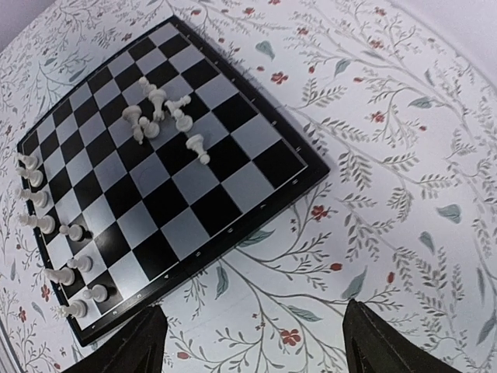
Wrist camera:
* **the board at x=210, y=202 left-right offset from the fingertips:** left 0.032 m
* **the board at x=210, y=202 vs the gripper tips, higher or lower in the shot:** higher
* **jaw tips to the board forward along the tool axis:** 0.123 m
